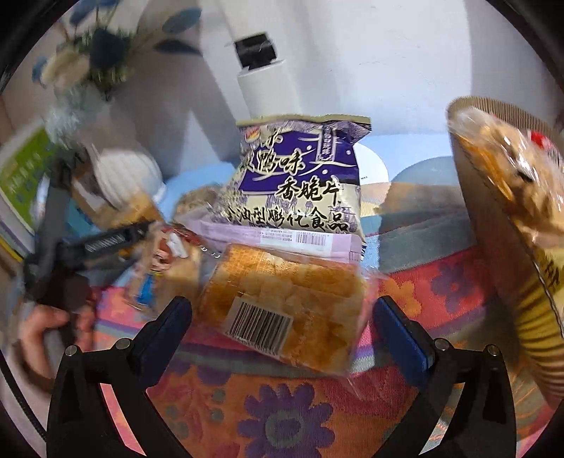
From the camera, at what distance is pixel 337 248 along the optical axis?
0.109 metres

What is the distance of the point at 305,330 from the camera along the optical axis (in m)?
0.083

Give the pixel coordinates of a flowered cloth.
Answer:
(282, 415)

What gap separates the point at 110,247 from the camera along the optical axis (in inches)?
5.36

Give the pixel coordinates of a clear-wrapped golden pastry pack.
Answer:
(282, 302)

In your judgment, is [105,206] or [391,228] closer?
[391,228]

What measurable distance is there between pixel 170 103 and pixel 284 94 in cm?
17.6

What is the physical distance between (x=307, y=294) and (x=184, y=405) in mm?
109

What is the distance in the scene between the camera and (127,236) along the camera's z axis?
0.476ft

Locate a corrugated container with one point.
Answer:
(507, 253)

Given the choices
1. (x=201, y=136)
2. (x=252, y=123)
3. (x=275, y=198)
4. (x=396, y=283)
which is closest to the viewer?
(x=396, y=283)

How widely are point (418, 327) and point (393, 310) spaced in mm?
16

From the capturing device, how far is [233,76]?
201 mm

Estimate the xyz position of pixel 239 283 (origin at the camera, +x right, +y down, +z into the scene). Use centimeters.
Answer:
(-2.1, 2.3, 10.1)

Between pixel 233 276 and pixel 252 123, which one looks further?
pixel 252 123

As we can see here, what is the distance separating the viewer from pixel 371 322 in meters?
0.102

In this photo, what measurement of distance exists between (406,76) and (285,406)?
1.028 ft

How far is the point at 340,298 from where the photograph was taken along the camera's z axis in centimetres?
8.6

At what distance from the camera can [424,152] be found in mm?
192

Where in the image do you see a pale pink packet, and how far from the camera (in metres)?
(282, 239), 0.123 metres

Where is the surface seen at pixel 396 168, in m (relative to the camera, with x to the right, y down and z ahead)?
(0.113, -0.066, 0.185)
